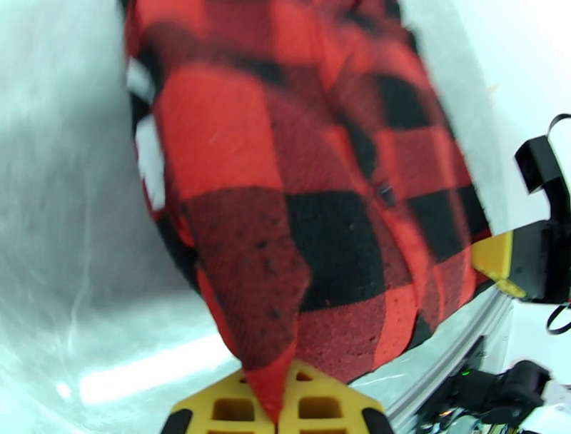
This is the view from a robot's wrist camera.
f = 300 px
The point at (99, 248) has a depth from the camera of 4.9 inches.
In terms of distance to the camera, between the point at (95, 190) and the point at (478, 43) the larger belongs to the point at (478, 43).
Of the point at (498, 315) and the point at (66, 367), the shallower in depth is the point at (66, 367).
